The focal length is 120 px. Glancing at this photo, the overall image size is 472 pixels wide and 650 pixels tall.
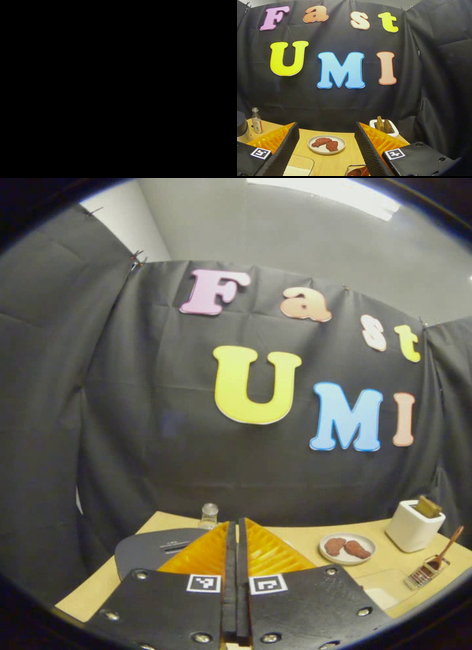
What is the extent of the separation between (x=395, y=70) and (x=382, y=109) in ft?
1.234

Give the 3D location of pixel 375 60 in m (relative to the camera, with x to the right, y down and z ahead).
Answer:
(0.176, -0.247, 0.899)

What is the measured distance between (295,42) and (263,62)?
0.312 m

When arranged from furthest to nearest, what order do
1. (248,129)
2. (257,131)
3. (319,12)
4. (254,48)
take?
(319,12) > (254,48) > (257,131) > (248,129)

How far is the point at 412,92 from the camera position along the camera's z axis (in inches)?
36.12

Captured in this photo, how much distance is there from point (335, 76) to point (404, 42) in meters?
0.758

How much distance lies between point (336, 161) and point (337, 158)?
0.074ft

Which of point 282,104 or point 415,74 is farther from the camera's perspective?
point 415,74

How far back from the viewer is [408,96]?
92.4cm

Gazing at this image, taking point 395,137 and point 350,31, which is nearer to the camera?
point 395,137

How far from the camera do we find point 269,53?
0.667m

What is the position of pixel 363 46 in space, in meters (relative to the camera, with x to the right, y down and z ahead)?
(0.087, -0.371, 0.878)

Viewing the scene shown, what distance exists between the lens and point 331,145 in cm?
56.0

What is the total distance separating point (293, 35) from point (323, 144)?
0.898m

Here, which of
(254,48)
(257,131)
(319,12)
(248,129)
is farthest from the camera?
(319,12)

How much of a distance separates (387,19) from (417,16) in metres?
0.380

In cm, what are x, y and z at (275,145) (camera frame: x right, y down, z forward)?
(-6.5, 6.2, 7.4)

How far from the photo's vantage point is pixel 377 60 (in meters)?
0.904

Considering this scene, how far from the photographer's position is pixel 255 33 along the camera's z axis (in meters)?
0.605

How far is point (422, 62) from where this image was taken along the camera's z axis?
36.17 inches

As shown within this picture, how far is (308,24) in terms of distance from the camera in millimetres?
750

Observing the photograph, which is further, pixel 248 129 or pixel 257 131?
pixel 257 131

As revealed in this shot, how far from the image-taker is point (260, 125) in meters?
0.496
